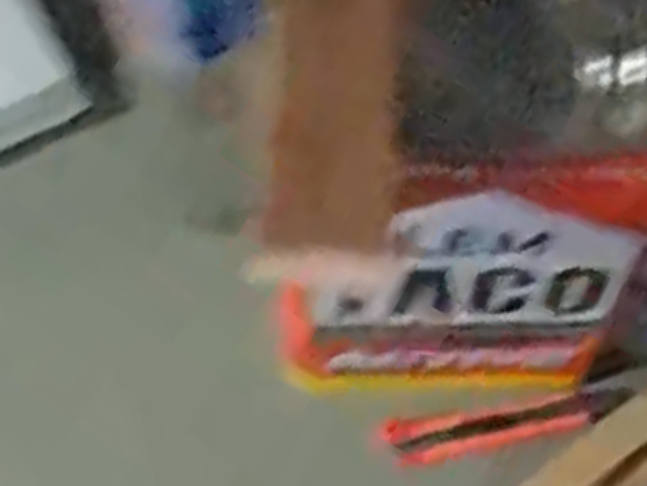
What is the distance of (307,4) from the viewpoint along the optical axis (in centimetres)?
44.6

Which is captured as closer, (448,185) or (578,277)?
(448,185)

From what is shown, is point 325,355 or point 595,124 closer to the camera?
point 595,124

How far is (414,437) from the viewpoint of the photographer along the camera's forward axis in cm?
61.8

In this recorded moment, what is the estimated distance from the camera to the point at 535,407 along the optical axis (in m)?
0.61

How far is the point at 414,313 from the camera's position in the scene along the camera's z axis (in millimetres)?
551

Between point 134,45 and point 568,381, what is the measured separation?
278 mm

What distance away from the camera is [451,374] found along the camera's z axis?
1.957 feet

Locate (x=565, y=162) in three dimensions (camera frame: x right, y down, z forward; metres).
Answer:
(0.090, -0.030, 0.431)

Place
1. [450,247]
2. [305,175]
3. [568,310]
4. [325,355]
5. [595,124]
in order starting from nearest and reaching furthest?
[305,175], [595,124], [450,247], [568,310], [325,355]

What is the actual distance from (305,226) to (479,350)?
251mm

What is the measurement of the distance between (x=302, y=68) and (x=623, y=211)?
140mm

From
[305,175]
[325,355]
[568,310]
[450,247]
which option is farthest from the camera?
[325,355]

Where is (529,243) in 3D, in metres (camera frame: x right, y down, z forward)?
(0.085, 0.000, 0.475)

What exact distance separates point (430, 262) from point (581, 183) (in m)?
0.08

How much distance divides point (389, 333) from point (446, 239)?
0.11 m

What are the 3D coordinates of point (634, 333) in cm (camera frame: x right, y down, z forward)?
(16.9, 4.9, 62.5)

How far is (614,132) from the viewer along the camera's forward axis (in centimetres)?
42.3

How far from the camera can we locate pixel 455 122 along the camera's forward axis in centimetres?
43.1

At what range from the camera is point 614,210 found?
1.482 feet

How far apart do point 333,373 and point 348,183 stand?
276 millimetres

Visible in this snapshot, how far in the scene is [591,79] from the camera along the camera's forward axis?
0.41 metres

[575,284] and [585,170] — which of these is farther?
[575,284]
